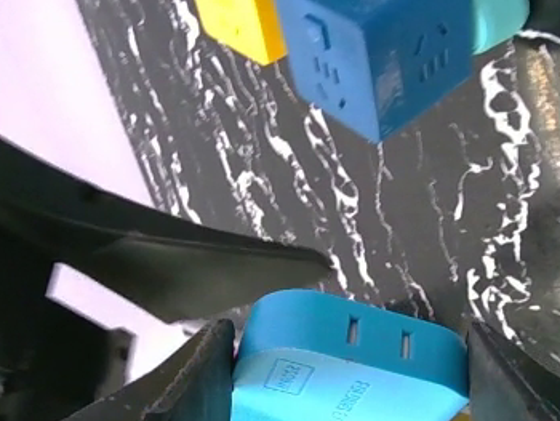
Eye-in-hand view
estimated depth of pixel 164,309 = 24 cm
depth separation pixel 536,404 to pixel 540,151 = 21 cm
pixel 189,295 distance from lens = 23 cm
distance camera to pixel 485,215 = 35 cm
